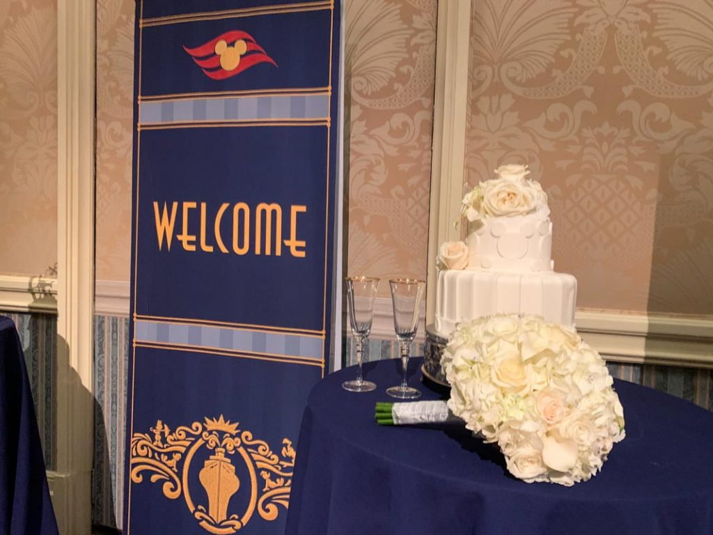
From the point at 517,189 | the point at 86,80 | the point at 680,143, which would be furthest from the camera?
the point at 86,80

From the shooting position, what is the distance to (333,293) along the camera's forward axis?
1.72 metres

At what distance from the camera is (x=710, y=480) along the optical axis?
76 cm

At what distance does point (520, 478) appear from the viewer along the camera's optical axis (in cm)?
75

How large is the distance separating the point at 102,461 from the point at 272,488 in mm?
929

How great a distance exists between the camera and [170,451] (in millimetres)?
1897

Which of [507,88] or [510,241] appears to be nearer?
[510,241]

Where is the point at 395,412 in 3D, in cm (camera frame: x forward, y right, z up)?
(93, 7, -25)

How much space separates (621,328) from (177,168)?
1.57 m

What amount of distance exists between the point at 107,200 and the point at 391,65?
49.3 inches

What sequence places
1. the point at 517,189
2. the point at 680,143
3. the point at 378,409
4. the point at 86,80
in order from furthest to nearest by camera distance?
the point at 86,80 → the point at 680,143 → the point at 517,189 → the point at 378,409

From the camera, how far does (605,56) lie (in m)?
1.70

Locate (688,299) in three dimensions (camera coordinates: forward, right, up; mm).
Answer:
(1682, 1036, -99)

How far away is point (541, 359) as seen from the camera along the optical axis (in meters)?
0.77

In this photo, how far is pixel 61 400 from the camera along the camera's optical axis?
2221 mm

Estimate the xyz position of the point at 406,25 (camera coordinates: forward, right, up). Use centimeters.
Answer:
(185, 17, 83)

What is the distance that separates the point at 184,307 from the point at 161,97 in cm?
75

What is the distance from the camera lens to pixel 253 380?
5.93ft

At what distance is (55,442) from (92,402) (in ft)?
0.89

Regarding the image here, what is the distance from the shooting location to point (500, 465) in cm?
81

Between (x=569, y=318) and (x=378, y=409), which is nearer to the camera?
(x=378, y=409)

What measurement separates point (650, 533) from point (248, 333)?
1.34m

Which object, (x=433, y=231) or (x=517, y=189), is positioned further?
(x=433, y=231)
